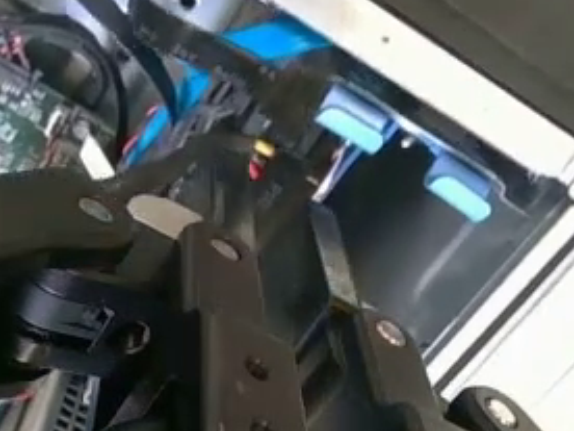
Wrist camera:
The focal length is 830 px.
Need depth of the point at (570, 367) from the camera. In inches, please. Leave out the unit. 16.1
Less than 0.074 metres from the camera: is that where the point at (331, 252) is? No
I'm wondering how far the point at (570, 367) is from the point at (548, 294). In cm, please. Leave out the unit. 4.4
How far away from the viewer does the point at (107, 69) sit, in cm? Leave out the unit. 32.6
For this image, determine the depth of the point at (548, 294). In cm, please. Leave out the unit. 39.2
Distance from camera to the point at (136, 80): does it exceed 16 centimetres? Yes
